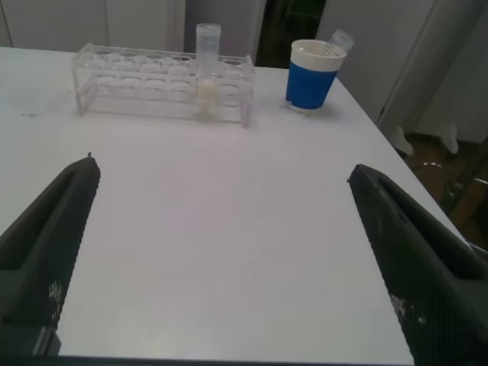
gripper aperture needed for the cup at (313,66)? I need it in cm. -> 6.5 cm
Measure longest side of the cup at (313,66). I need it in cm. -> 10.5 cm
